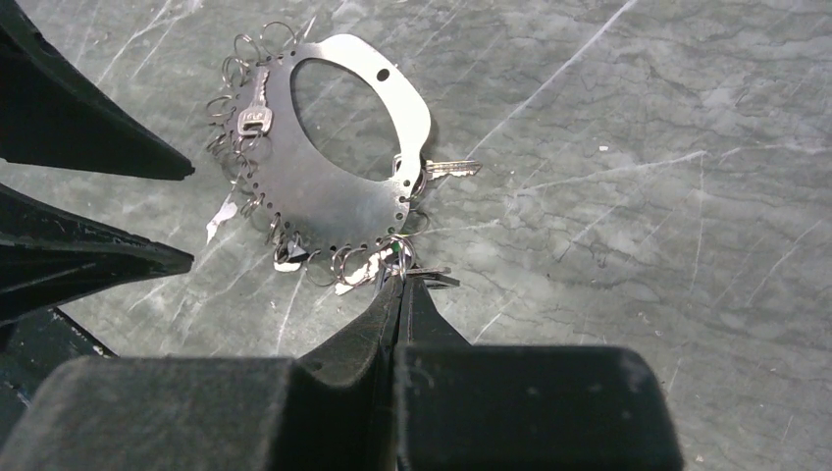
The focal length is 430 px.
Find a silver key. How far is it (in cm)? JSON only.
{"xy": [460, 167], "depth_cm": 24.5}
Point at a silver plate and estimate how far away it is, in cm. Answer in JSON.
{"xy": [344, 210], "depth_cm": 26.2}
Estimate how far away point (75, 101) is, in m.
0.17
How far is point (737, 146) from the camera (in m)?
0.20
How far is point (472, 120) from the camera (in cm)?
24.7
